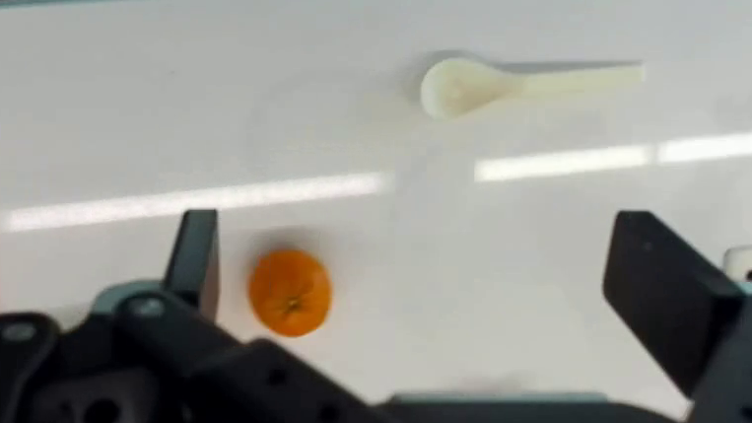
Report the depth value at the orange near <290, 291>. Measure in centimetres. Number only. 43.9
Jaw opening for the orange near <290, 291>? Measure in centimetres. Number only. 5.3
